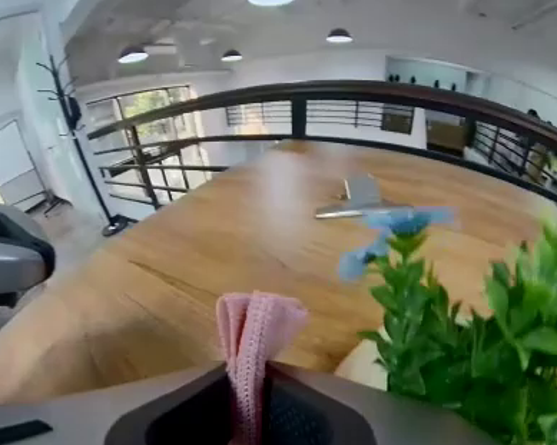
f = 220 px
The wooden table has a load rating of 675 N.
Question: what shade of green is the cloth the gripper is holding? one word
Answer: Pink

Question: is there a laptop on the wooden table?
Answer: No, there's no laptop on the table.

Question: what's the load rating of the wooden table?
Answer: 675 N

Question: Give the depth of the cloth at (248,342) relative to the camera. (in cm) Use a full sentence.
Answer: The distance from the camera to the cloth at (248,342) is 7.1 cm.

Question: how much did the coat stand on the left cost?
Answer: I can't tell its price from a photo.

